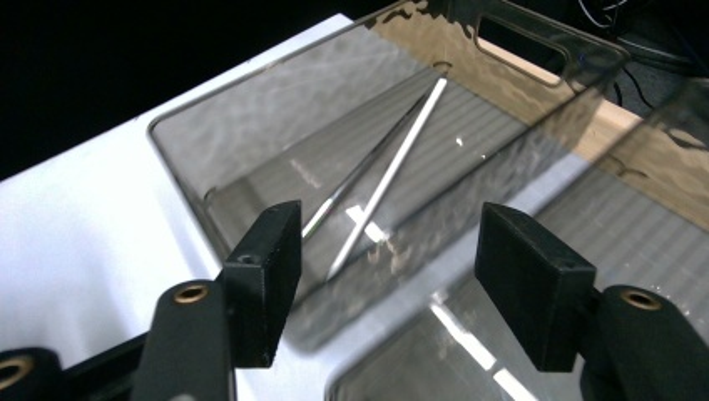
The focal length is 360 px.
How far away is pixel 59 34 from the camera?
347 mm

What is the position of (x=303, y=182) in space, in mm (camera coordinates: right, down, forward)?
(-38, -15, 280)

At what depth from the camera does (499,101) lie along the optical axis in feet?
1.01

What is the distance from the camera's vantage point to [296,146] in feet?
0.99

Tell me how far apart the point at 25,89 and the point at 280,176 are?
281mm

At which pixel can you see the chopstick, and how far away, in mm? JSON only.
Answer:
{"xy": [393, 171], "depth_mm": 278}

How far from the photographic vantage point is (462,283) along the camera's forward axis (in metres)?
0.22

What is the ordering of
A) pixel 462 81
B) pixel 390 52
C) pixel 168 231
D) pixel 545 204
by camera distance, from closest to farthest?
pixel 545 204 < pixel 168 231 < pixel 390 52 < pixel 462 81

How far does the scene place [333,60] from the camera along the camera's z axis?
27.8 cm

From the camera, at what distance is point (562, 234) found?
23.3 centimetres

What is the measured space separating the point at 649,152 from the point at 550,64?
107 millimetres

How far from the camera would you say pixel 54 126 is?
372mm

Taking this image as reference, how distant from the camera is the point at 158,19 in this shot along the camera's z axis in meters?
0.39

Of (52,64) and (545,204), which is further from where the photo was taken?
(52,64)

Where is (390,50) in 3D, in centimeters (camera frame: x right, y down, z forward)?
(3.2, -12.8, 30.7)

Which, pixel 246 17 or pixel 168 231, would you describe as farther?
pixel 246 17

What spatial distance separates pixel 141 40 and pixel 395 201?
1.104ft
